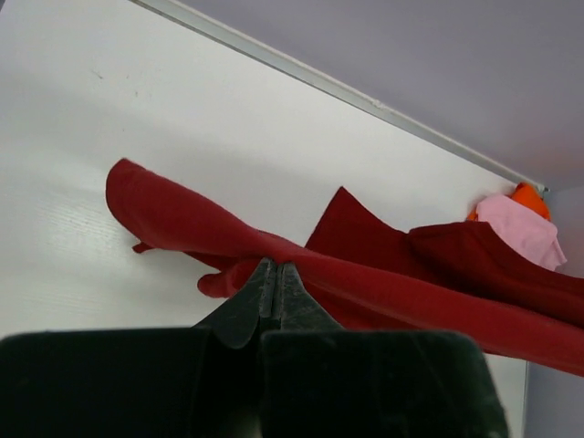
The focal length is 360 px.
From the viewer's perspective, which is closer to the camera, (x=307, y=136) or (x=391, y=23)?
(x=391, y=23)

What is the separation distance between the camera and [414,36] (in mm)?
537

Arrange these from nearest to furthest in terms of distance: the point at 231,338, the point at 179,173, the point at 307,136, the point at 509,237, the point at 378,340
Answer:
the point at 378,340 < the point at 231,338 < the point at 179,173 < the point at 307,136 < the point at 509,237

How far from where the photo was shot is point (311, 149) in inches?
25.12

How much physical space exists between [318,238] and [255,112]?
9.42 inches

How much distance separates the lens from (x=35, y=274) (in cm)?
45.1

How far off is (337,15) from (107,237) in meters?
0.465

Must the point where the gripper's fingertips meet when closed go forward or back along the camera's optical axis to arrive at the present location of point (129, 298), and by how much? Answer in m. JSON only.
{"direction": "forward", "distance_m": 0.342}

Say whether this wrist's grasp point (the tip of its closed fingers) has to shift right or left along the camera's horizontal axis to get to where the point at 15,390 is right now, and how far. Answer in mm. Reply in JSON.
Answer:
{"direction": "left", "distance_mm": 19}

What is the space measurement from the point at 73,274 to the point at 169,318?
138 mm

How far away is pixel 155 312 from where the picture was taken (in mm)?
503

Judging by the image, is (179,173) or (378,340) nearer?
(378,340)

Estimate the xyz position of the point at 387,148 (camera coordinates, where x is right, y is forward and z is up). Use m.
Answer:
(0.184, 0.709, 0.151)

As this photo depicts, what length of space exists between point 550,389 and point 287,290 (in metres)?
0.956

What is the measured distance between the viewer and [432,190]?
29.31 inches

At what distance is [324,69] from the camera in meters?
0.658

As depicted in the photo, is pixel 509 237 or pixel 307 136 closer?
pixel 307 136

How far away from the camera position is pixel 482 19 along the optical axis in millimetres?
484

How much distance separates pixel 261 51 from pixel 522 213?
637 millimetres

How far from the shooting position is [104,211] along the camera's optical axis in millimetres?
492

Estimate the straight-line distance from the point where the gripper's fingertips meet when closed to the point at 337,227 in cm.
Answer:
49.5

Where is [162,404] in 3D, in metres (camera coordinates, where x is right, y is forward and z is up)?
(-0.011, 0.030, -0.016)

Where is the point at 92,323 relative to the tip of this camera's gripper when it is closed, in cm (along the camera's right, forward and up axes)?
(-26.3, 32.1, -11.6)

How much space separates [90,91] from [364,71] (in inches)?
17.52

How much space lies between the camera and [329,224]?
24.95 inches

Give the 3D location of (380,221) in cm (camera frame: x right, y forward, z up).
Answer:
(16.0, 67.1, 0.6)

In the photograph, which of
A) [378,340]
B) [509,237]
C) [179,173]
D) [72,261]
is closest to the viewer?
[378,340]
